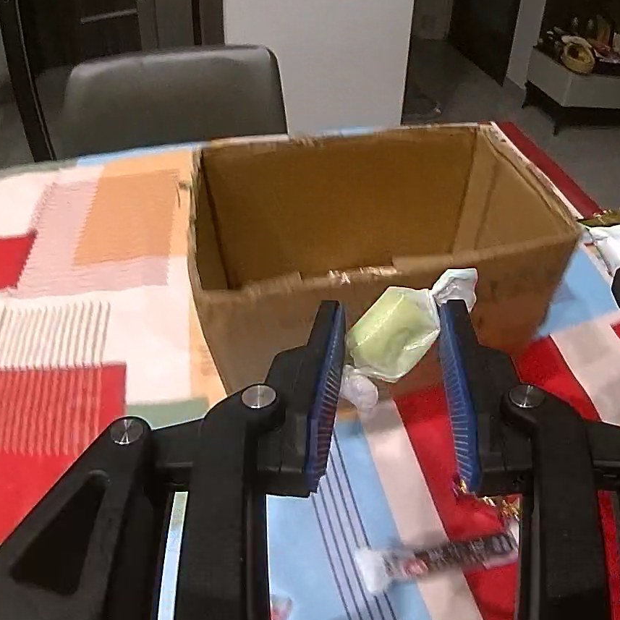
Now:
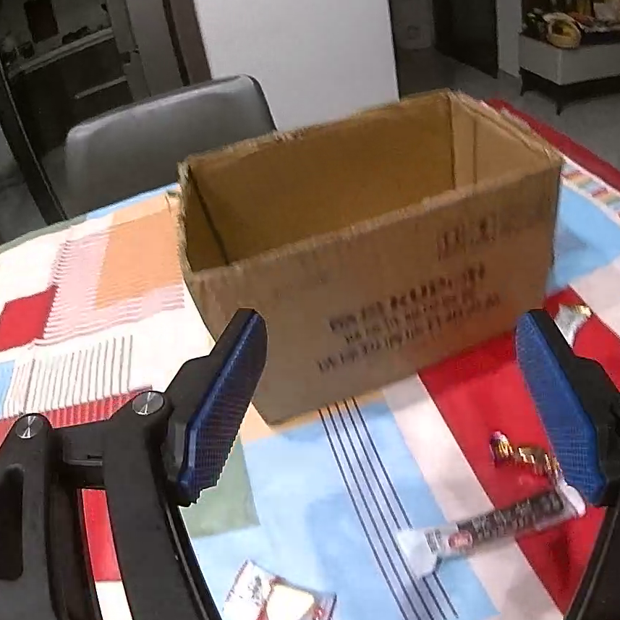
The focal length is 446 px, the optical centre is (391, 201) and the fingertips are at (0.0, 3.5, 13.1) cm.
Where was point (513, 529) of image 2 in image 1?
[464, 564]
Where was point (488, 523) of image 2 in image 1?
[442, 555]
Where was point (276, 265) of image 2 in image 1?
[290, 297]
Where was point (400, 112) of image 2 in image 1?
[424, 137]
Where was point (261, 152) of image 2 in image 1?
[278, 152]
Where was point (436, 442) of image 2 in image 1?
[404, 471]
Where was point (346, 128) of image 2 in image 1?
[369, 144]
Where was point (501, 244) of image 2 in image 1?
[506, 302]
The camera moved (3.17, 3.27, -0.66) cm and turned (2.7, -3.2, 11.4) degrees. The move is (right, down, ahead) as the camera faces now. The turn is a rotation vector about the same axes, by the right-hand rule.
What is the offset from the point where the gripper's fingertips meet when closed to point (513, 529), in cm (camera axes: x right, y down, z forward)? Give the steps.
Same point in image 1: (464, 564)
Lens distortion: too large to triangulate
Depth by eye ≈ 19.9 cm
Right of the camera ≈ 7.1 cm
Down from the camera ≈ 19.0 cm
From the fingertips = (right, down, depth) - fingertips = (7.1, 19.0, 19.9) - (0.0, 3.5, 13.1) = (7.1, 15.5, 6.8) cm
Between the fingers? no
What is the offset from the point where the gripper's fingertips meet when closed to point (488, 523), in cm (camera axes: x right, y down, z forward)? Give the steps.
Same point in image 1: (442, 555)
Lens distortion: too large to triangulate
Depth by eye ≈ 20.4 cm
Right of the camera ≈ 5.6 cm
Down from the camera ≈ 18.6 cm
From the fingertips = (right, down, depth) - fingertips = (5.6, 18.6, 20.4) - (0.0, 3.5, 13.1) = (5.6, 15.1, 7.3) cm
Between the fingers? no
